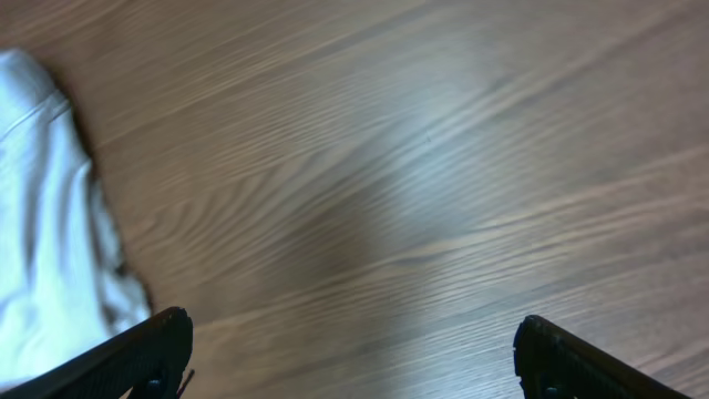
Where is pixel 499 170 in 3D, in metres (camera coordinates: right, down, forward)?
(0.132, -0.028, 0.333)

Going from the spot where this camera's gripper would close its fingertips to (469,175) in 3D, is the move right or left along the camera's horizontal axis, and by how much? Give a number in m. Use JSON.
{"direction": "right", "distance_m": 0.106}

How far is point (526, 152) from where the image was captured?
0.330 m

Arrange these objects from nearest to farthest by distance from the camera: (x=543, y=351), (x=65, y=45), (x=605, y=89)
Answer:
(x=543, y=351) < (x=605, y=89) < (x=65, y=45)

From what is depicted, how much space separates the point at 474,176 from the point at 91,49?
407 mm

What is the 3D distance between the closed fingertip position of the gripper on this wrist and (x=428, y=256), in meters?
0.256

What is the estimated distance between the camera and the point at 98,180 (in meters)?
0.370

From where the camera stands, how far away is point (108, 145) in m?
0.368

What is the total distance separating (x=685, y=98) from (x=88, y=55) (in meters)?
0.574

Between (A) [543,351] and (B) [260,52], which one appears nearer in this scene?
(A) [543,351]

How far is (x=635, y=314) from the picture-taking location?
0.326m

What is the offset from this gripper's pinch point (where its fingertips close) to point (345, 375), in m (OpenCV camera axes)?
(-0.010, 0.138, 0.257)

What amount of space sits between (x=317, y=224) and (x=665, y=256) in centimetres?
31.9

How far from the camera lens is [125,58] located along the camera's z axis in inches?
14.31

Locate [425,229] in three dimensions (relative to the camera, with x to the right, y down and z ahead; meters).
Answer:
(0.066, 0.028, 0.341)

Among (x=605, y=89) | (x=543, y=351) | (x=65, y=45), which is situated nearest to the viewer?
(x=543, y=351)

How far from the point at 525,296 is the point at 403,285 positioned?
113mm

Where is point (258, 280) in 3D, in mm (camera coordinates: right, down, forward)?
(-97, 80, 357)

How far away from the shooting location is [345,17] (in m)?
0.341

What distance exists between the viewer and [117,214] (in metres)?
0.369

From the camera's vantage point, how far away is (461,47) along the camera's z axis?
1.091 ft

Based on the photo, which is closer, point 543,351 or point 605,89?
point 543,351

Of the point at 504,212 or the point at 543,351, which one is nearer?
the point at 543,351

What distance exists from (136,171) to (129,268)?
10.1 centimetres

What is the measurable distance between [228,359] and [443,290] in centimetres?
22.6

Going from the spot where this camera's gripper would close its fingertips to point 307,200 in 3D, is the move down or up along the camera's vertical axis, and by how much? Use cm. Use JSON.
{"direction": "up", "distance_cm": 3.4}

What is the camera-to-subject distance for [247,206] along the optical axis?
1.168 feet
